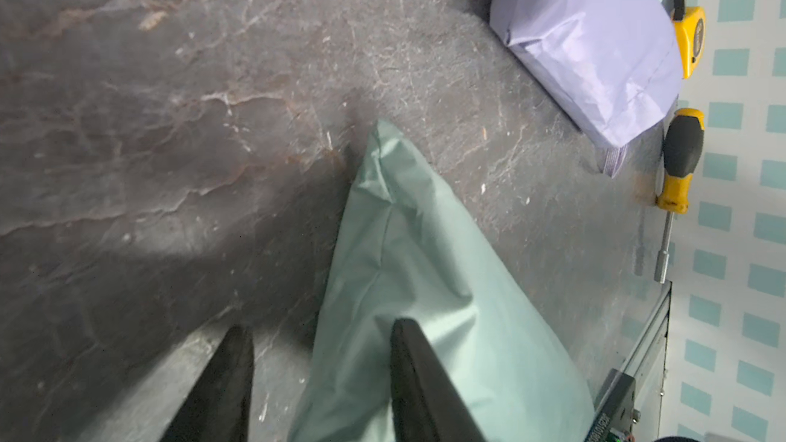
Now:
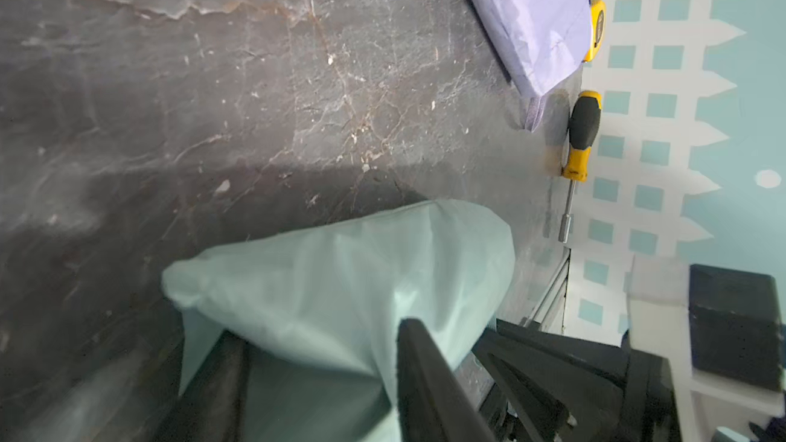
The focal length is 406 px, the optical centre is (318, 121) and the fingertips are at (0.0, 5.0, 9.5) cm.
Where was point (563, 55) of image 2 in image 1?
[646, 105]
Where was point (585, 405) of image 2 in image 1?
out of view
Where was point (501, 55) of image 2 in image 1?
[568, 111]
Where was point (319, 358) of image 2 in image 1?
out of view
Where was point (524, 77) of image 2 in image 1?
[597, 133]
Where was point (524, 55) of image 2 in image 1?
[595, 115]
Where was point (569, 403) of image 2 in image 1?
out of view
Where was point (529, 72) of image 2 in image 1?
[602, 128]
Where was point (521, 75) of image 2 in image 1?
[593, 130]
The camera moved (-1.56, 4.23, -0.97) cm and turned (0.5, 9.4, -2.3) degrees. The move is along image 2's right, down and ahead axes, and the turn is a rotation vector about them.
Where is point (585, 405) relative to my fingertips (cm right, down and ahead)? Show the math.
In image 1: out of view, so can't triangulate
Depth by eye: about 21.6 cm
Right of the camera: about 14.3 cm
Down from the camera: about 14.2 cm
From the fingertips = (right, down, depth) - fingertips = (14.3, 14.2, 21.6) - (0.0, 5.0, 9.5) = (14.3, 9.2, 12.1) cm
Between the fingers? no
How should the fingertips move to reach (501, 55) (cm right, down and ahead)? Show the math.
In image 1: (568, 111)
Lens distortion: small
Corrected for the turn = (568, 111) rotated by (-0.5, -9.4, 2.3) degrees = (484, 123)
Parallax in y = 123 - 55 = 68 px
Pixels from centre = 123 - 121 = 2 px
Depth = (focal length * move down - pixels from centre * move ahead) / parallax = (406 * 4.23 - 2 * (-0.97)) / 68 = (1717.38 - (-1.94)) / 68 = 1719.32 / 68 = 25.3 cm
Right of the camera: about 11.4 cm
Down from the camera: about -3.8 cm
From the fingertips = (right, down, depth) - fingertips = (11.4, -3.8, 25.3) - (0.0, 5.0, 9.5) = (11.4, -8.8, 15.8) cm
Between the fingers? no
